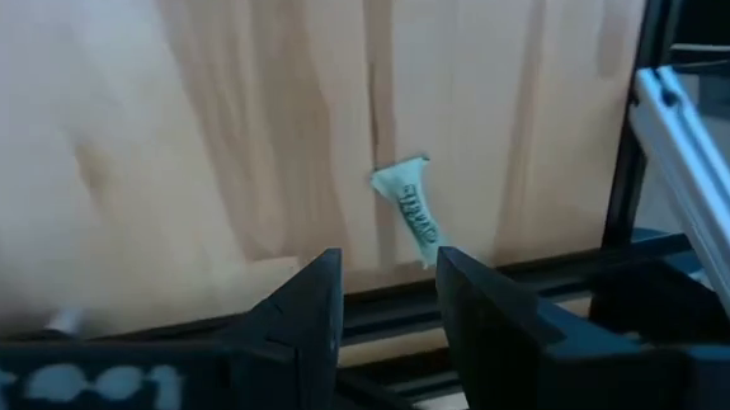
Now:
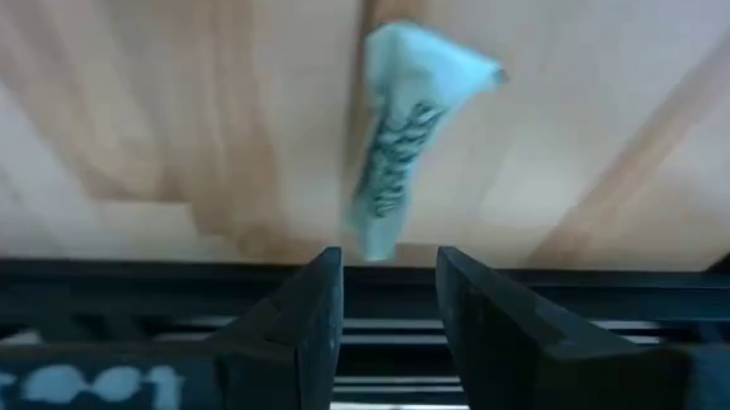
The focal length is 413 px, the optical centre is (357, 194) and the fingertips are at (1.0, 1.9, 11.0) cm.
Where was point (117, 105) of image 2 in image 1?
[269, 199]
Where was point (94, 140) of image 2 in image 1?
[255, 220]
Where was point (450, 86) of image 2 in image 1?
[407, 176]
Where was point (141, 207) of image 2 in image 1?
[271, 262]
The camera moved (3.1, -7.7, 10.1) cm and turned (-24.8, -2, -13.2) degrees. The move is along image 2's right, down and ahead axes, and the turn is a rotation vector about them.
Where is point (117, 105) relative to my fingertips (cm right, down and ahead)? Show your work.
In image 1: (269, 199)
Lens distortion: small
With the camera's turn undone = (269, 199) rotated by (24.8, 2, 13.2) degrees = (299, -10)
Shift in x = 299 - 117 = 182 px
Pixels from centre = 299 - 357 = -58 px
Depth = (focal length × move right - pixels from centre × move ahead) / shift = (413 × 3.1 - (-58) × 10.1) / 182 = (1280.3 - (-585.8)) / 182 = 1866.1 / 182 = 10.3 cm
Right of the camera = (x - centre x) × depth / focal length = (117 - 357) × 10.3 / 413 = -6.0 cm
Down from the camera = (y - centre y) × depth / focal length = (105 - 194) × 10.3 / 413 = -2.2 cm
Offset = (right, down, depth) - fingertips = (-6.0, -2.2, 10.3) - (1.0, 1.9, 11.0) = (-7.0, -4.1, -0.7) cm
Between the fingers? no
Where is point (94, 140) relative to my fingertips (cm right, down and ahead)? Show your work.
In image 1: (255, 220)
Lens distortion: small
With the camera's turn undone = (255, 220) rotated by (24.8, 2, 13.2) degrees = (281, 11)
Shift in x = 281 - 94 = 187 px
Pixels from centre = 281 - 357 = -76 px
Depth = (focal length × move right - pixels from centre × move ahead) / shift = (413 × 3.1 - (-76) × 10.1) / 187 = (1280.3 - (-767.6)) / 187 = 2047.9 / 187 = 11.0 cm
Right of the camera = (x - centre x) × depth / focal length = (94 - 357) × 11.0 / 413 = -7.0 cm
Down from the camera = (y - centre y) × depth / focal length = (140 - 194) × 11.0 / 413 = -1.4 cm
Offset = (right, down, depth) - fingertips = (-7.0, -1.4, 11.0) - (1.0, 1.9, 11.0) = (-8.0, -3.3, 0.0) cm
Between the fingers? no
